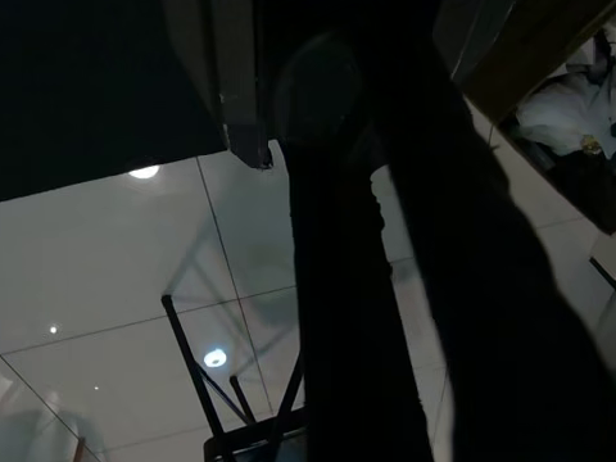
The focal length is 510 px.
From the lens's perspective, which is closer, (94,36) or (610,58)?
(94,36)

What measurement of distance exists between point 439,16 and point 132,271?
1119 millimetres

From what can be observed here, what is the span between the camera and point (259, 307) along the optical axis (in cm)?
128.8

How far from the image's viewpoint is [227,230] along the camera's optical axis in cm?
107.9

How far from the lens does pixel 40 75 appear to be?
54.2cm

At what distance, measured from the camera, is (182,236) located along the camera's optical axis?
1066 mm

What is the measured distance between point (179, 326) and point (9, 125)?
690mm

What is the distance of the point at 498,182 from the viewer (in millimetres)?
64

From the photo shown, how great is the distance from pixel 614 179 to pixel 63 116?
955mm

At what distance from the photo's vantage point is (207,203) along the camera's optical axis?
1018mm

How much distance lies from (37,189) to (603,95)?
89.2 cm

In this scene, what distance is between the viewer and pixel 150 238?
1049mm

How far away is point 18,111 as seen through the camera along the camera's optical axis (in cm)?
56.4

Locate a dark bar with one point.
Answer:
(372,331)

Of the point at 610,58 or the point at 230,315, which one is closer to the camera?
the point at 610,58

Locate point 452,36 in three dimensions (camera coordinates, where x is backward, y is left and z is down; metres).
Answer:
(-0.071, -0.020, -0.027)

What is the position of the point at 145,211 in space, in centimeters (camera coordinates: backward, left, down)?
(-99.5, 32.6, -4.0)

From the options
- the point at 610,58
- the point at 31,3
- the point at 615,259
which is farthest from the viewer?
the point at 615,259
